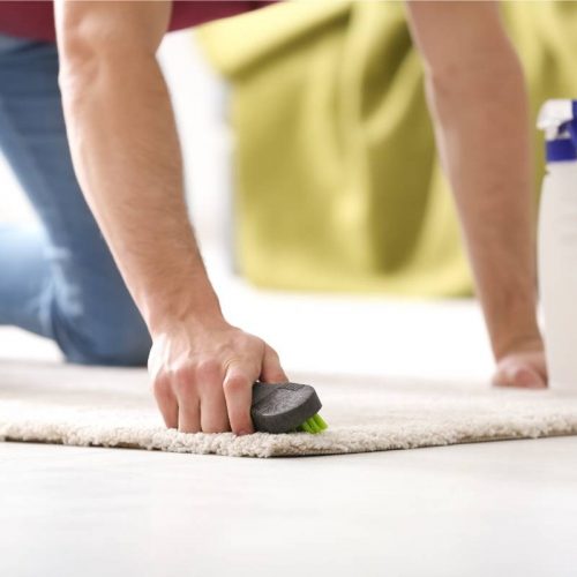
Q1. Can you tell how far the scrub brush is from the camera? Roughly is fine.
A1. around 183 cm

